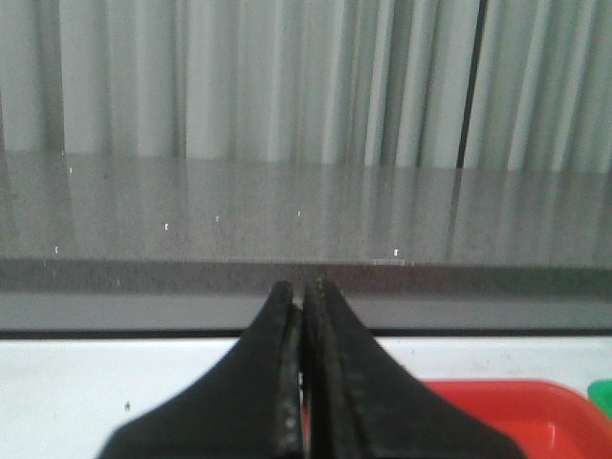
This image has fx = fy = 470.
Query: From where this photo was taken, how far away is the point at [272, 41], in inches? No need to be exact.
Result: 42 inches
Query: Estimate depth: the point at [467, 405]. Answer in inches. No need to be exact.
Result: 17 inches
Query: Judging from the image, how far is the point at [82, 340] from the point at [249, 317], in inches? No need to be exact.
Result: 7 inches
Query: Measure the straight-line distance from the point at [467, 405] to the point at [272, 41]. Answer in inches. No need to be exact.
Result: 34 inches
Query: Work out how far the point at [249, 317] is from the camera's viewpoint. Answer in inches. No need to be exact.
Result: 22 inches
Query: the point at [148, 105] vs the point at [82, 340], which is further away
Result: The point at [148, 105]
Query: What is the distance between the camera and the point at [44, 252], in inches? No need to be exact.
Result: 20 inches
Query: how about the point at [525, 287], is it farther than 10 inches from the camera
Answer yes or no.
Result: Yes
